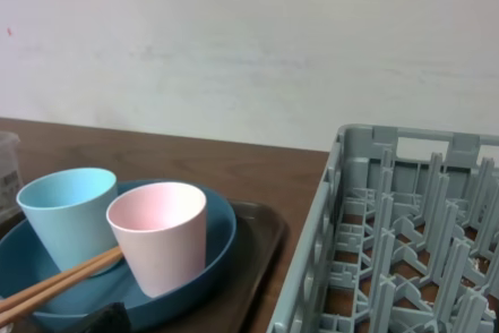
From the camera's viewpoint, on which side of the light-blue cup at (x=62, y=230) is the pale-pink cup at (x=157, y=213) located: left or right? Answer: right
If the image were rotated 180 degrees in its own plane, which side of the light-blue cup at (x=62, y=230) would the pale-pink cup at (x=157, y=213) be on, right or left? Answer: left
